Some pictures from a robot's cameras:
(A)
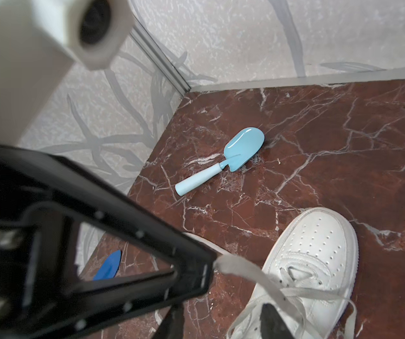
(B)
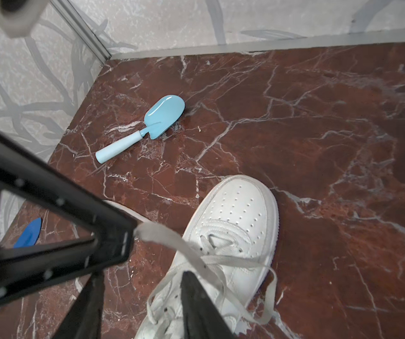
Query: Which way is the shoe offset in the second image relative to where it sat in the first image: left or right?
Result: Left
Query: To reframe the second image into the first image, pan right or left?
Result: Left
